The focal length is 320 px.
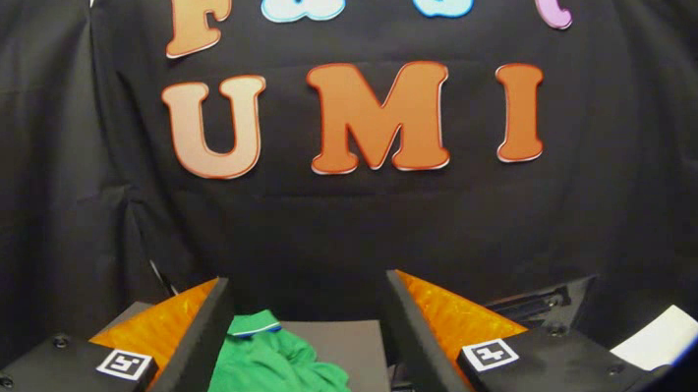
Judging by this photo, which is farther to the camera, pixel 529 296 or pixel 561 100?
pixel 561 100

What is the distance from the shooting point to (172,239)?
1.018 meters

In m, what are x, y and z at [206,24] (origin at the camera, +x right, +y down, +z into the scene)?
(-0.407, -0.572, 0.747)

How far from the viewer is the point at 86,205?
0.726m

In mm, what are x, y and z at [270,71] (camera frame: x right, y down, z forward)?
(-209, -389, 798)

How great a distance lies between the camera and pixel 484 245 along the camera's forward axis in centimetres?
95.1

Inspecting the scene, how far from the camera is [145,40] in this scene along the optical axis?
75.4 cm

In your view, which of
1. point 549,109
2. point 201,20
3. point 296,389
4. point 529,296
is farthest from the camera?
point 549,109

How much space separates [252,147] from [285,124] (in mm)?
125

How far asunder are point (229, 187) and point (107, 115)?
0.487 m

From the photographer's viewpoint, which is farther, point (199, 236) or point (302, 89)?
point (199, 236)

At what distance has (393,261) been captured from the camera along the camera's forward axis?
3.184 feet

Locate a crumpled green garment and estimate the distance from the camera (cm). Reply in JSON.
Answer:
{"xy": [262, 390], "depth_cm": 28.1}

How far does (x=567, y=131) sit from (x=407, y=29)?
0.625m

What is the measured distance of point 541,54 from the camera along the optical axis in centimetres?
77.7

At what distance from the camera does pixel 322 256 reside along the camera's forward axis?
3.206 ft

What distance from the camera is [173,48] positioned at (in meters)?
0.762

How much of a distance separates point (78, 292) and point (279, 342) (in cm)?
78.5

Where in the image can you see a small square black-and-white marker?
(126, 364)
